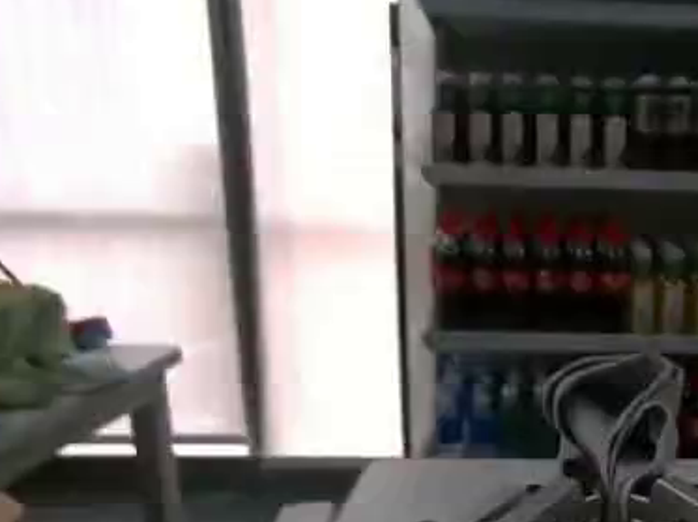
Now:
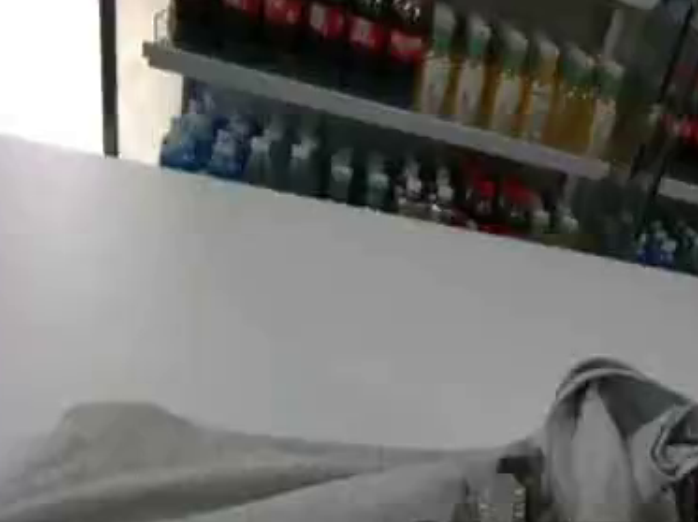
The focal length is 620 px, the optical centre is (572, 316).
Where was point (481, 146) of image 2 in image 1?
[693, 350]
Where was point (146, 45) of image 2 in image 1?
[423, 335]
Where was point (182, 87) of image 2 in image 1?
[439, 356]
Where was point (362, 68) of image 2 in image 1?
[583, 309]
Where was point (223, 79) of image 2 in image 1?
[478, 345]
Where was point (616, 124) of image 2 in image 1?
out of view
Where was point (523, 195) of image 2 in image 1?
out of view
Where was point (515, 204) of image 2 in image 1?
out of view
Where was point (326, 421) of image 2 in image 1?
out of view
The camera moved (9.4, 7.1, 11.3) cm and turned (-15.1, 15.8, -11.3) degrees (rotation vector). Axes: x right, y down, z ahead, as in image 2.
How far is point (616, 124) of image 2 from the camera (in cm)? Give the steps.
Same point in image 1: out of view, so can't triangulate
Depth by eye ≈ 136.0 cm
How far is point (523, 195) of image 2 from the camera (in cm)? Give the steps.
Same point in image 1: out of view, so can't triangulate
Depth by eye ≈ 138.1 cm
